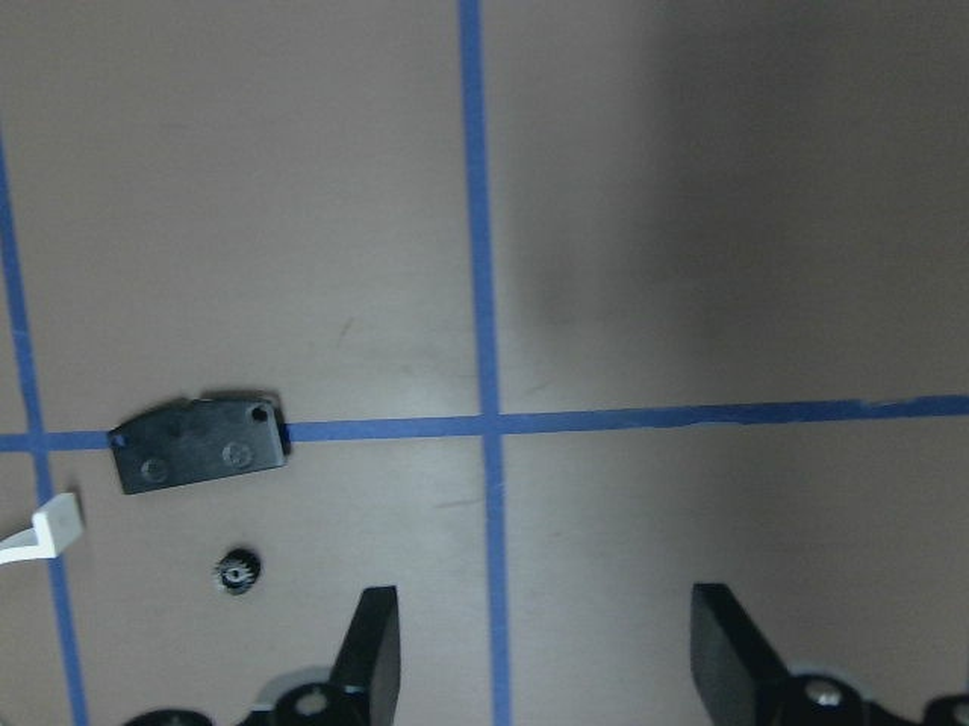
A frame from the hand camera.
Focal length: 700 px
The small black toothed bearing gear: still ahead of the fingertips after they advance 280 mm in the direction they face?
nope
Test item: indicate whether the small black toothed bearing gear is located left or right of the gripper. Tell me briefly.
Left, that's it.
